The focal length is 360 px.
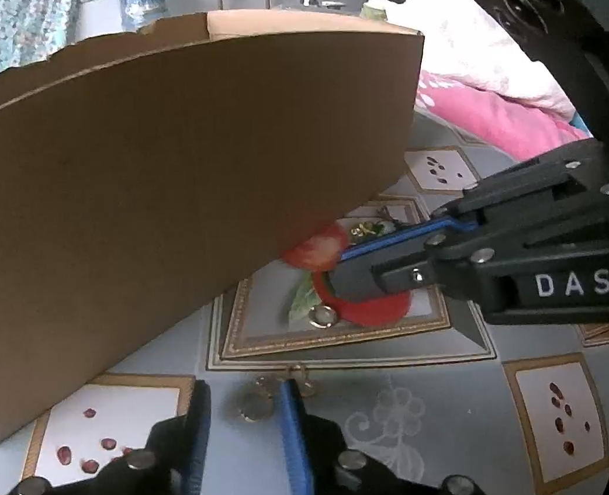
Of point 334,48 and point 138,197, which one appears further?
point 334,48

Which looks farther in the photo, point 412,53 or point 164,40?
point 164,40

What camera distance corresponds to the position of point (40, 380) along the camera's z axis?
0.099m

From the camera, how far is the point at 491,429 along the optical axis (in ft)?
0.400

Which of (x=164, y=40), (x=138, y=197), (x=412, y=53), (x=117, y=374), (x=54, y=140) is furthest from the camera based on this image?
(x=164, y=40)

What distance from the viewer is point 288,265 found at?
18.3cm

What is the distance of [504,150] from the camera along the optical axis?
31.8cm

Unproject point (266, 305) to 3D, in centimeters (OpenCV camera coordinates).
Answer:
(-1.7, 2.7, 16.3)

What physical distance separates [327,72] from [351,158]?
0.059 metres

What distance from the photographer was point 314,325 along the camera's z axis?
0.513 ft

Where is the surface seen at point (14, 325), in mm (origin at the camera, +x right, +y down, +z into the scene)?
(-89, 21, 83)

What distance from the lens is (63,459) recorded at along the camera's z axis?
0.311ft

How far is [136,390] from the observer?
0.403 ft

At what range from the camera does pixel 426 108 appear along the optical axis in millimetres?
401

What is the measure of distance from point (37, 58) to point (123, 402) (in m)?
2.003

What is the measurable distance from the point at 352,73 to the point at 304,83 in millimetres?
33

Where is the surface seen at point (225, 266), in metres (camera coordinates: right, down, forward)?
(-0.034, 0.008, 0.156)

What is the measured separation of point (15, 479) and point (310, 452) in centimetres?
11.7

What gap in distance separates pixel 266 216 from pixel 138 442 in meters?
0.108

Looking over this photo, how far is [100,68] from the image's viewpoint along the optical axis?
7.1 cm

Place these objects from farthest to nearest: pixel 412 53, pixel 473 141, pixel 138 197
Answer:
pixel 473 141, pixel 412 53, pixel 138 197

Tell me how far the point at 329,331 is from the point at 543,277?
95 mm
